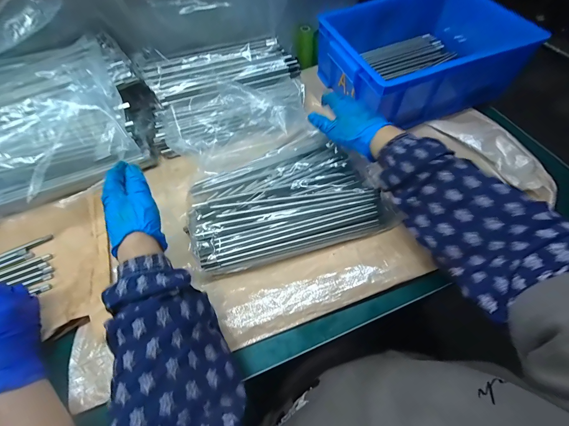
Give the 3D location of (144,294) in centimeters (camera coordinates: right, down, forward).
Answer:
(-14.0, 8.1, 26.7)

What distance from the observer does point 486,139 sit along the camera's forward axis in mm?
484

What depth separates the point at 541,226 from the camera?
260mm

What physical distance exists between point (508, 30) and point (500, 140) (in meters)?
0.23

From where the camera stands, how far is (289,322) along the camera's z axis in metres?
0.36

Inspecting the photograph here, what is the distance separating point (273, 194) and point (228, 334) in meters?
0.22

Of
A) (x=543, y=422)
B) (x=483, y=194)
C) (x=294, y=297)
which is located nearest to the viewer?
(x=543, y=422)

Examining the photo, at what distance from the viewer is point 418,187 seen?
334 mm

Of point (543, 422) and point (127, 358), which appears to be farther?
point (127, 358)

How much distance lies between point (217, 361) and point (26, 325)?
0.26m

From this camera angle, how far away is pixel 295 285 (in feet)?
1.25

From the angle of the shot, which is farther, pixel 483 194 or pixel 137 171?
pixel 137 171

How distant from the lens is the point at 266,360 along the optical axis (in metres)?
0.34

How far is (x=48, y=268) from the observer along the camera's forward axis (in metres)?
0.42

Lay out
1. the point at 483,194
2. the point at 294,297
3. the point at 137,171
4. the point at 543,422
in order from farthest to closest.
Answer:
the point at 294,297
the point at 137,171
the point at 483,194
the point at 543,422

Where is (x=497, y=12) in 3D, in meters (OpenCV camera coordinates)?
(0.418, -0.394, 0.527)

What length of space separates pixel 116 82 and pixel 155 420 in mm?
488

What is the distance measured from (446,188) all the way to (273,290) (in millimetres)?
256

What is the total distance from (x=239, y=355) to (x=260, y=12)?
0.56 m

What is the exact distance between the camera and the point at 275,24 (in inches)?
20.32

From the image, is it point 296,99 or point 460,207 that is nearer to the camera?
point 460,207

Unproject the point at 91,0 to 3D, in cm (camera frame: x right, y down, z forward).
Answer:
(-30.6, -33.6, 42.4)

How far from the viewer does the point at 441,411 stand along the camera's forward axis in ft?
0.74
